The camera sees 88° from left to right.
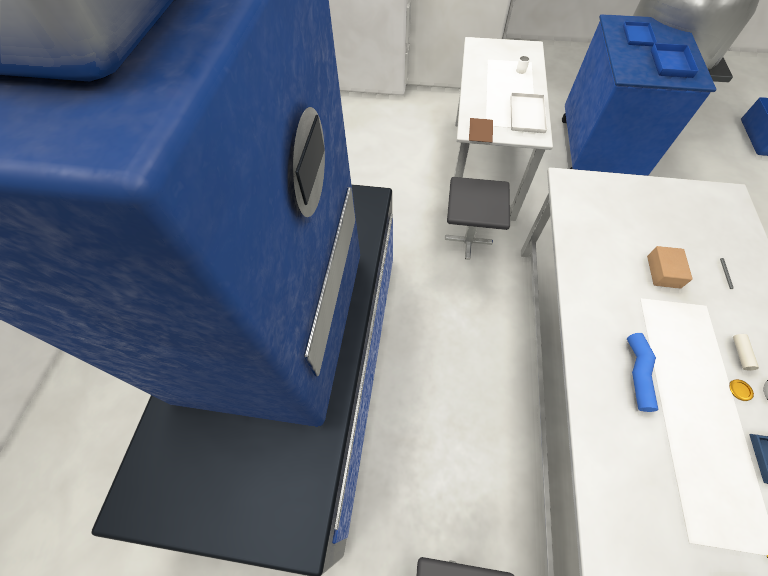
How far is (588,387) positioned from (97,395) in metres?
2.82

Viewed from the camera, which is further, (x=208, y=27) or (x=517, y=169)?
(x=517, y=169)

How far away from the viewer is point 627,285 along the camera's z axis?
1935 millimetres

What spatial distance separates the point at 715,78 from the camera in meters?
3.07

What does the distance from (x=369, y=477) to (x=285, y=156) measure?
193.7 centimetres

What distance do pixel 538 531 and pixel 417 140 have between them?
3.10 metres

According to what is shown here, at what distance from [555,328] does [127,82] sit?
2671 millimetres

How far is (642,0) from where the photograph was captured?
305.2cm

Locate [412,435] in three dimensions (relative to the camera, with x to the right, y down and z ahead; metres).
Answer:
(0.169, 0.877, 2.345)

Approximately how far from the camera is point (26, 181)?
0.47 metres

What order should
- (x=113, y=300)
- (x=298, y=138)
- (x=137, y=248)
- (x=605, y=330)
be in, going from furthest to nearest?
(x=605, y=330) → (x=298, y=138) → (x=113, y=300) → (x=137, y=248)

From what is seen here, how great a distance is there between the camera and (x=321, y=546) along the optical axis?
1.45 metres

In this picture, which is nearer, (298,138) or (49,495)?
(298,138)

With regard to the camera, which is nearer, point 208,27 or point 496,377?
point 208,27

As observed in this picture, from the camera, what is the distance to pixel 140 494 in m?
1.54

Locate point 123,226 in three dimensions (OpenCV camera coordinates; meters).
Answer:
(-0.336, -0.079, 0.509)

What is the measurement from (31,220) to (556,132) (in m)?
3.98

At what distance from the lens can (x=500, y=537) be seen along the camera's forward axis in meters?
2.08

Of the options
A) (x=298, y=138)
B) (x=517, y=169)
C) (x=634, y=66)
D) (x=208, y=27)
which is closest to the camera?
(x=208, y=27)

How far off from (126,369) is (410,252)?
2.11 meters

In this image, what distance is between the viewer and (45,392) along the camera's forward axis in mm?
2517

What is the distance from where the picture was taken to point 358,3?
3286 millimetres

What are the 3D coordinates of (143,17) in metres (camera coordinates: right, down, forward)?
(-0.338, -0.380, 0.554)
